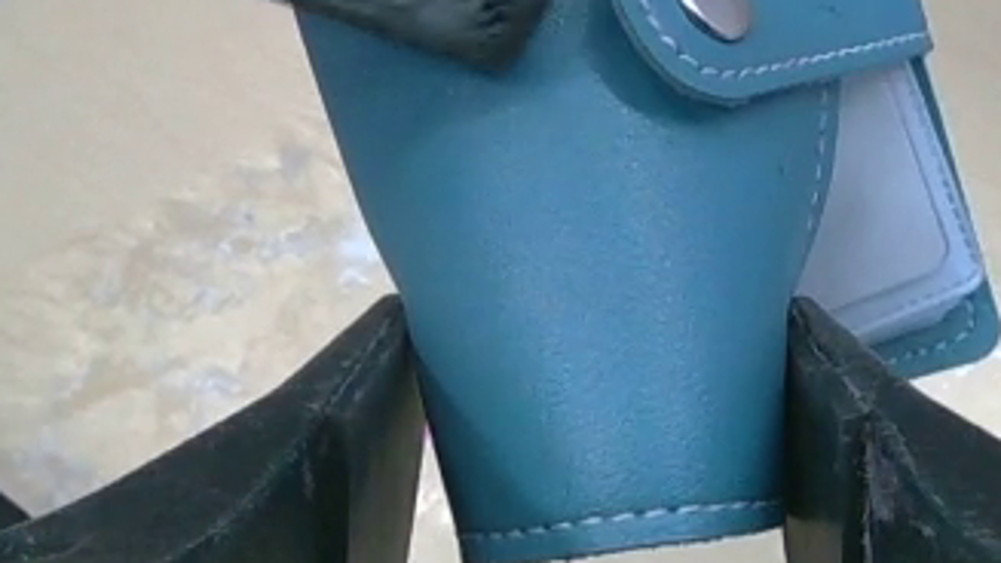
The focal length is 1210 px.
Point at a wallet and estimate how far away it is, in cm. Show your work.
Location: (714, 142)
Edges: (348, 166), (919, 3)
Span in pixels = √((919 - 348)² + (166 - 3)²) = 594 px
Real span ≈ 6.6 cm
Depth = focal length × real span / span in pixels = 1210 × 6.6 / 594 = 13.4 cm
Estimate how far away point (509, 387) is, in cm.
12.3
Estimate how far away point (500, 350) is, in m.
0.12
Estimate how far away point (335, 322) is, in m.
0.46
